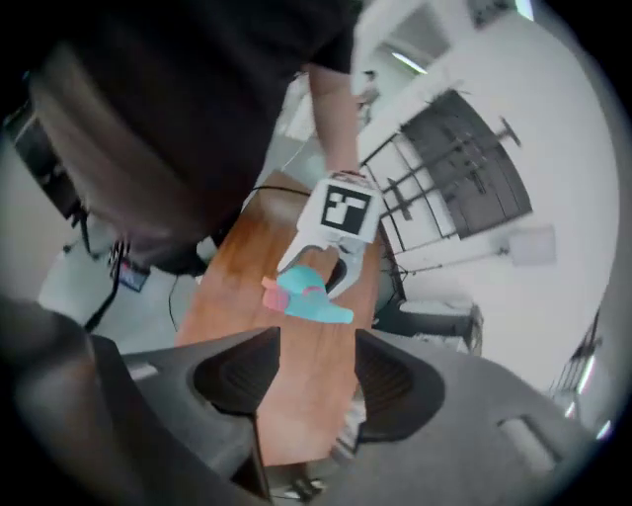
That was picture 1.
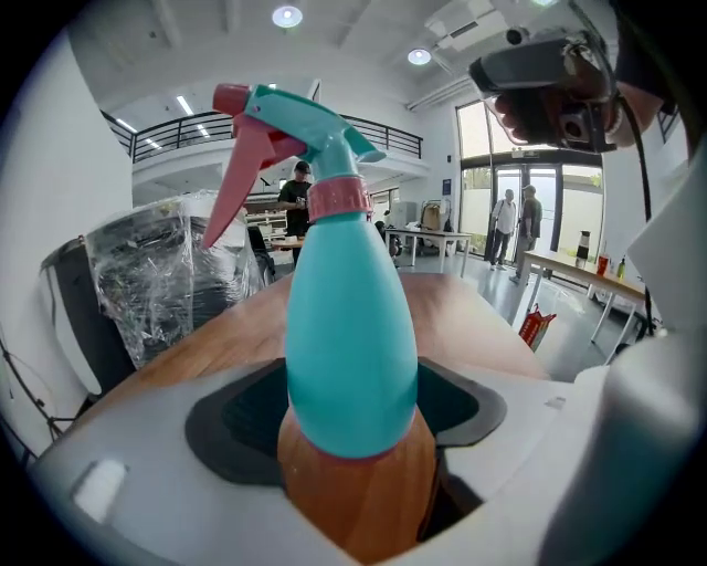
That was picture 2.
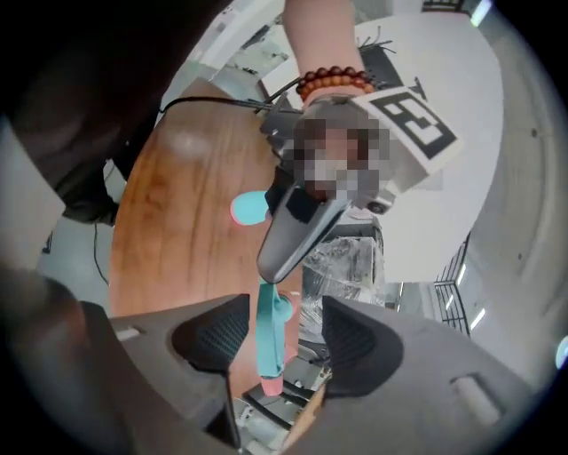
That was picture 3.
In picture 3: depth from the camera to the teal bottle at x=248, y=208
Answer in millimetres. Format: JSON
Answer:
{"estimate_mm": 291}
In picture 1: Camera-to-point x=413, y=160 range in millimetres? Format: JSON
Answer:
{"estimate_mm": 1185}
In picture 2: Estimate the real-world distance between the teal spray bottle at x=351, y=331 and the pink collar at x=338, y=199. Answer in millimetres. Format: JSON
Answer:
{"estimate_mm": 52}
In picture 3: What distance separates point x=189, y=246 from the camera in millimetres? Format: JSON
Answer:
{"estimate_mm": 239}
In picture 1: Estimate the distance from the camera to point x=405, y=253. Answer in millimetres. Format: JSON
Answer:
{"estimate_mm": 1519}
